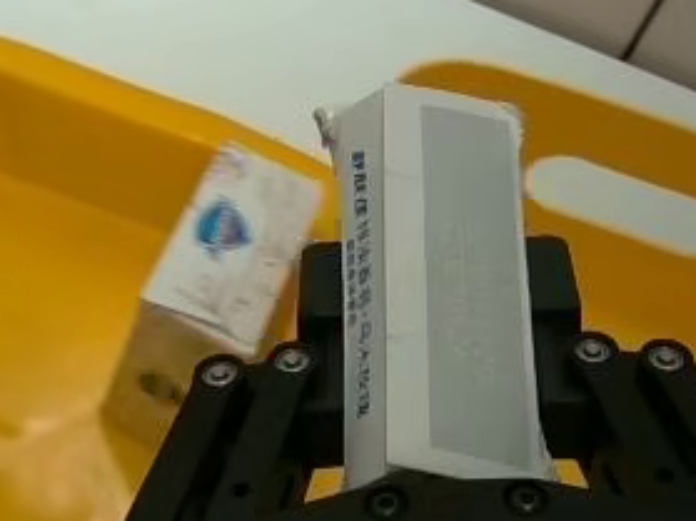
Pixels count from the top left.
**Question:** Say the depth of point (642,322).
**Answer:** About 393 millimetres

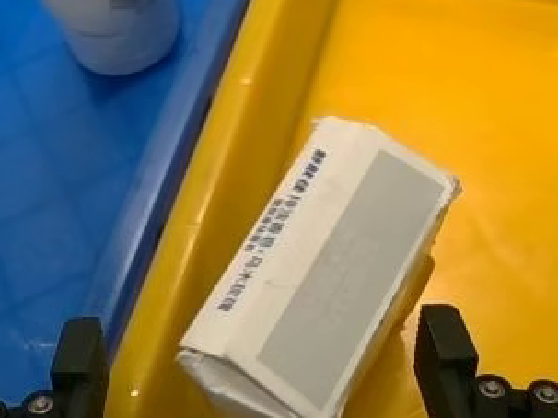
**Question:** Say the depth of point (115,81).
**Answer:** About 299 millimetres

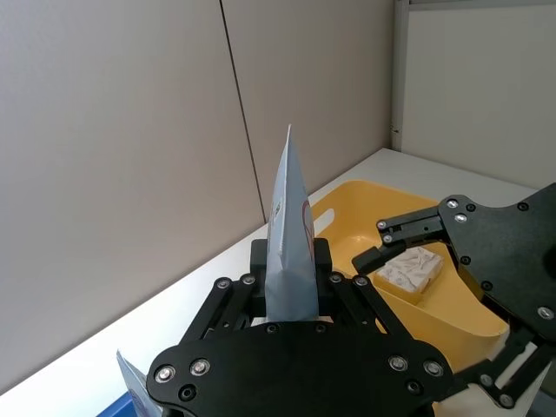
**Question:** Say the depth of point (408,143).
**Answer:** About 899 millimetres

